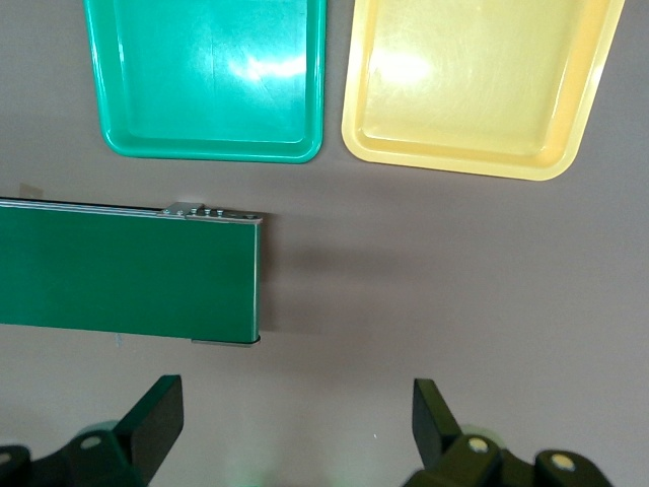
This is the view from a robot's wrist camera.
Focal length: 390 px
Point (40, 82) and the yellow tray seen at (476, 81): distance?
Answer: Looks like 50.1 centimetres.
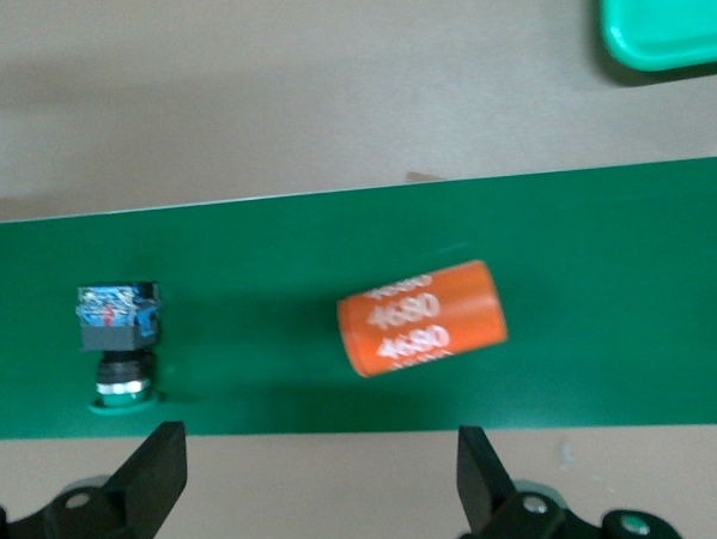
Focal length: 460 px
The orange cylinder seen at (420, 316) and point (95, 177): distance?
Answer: Looks like 29.3 centimetres.
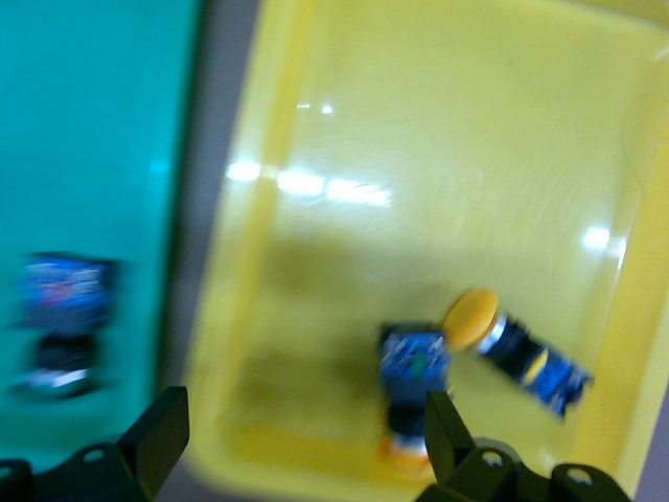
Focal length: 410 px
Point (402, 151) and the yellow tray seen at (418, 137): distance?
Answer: Looks like 1.2 centimetres.
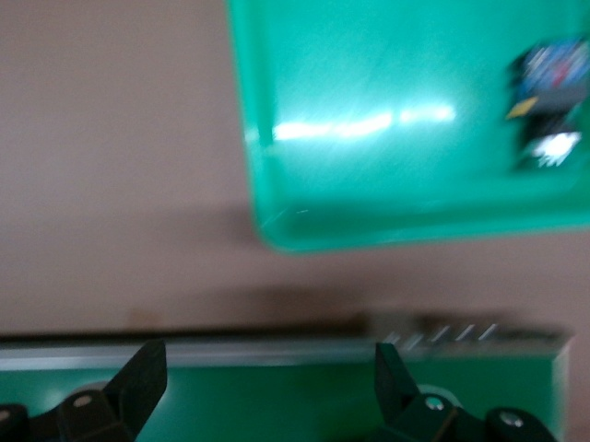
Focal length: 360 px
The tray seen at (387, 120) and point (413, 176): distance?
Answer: Looks like 4.6 centimetres.
